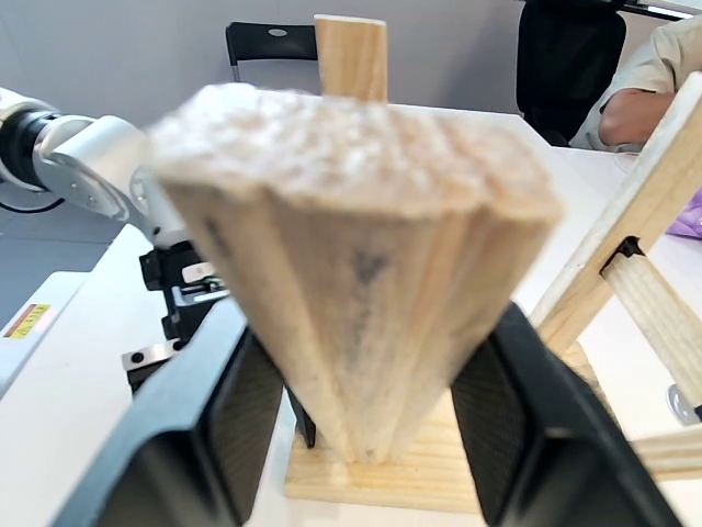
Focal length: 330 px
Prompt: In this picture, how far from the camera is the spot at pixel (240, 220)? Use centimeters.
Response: 4.7cm

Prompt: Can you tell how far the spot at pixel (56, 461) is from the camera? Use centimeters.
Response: 21.2cm

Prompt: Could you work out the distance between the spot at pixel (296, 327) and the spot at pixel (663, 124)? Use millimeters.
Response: 188mm

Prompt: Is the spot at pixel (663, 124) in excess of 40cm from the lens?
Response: No

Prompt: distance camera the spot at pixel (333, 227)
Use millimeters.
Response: 46mm

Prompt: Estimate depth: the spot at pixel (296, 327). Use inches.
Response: 2.4in

